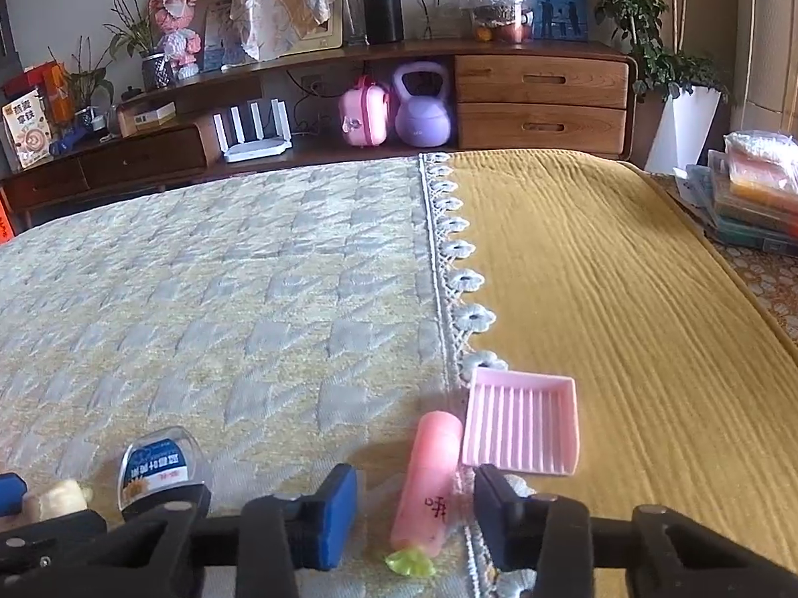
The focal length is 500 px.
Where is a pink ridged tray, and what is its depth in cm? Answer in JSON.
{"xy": [522, 426], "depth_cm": 18.5}
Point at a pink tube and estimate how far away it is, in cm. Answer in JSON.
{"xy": [436, 447], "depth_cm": 16.6}
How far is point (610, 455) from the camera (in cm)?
17.6
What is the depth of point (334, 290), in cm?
27.2
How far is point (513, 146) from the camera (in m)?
1.349
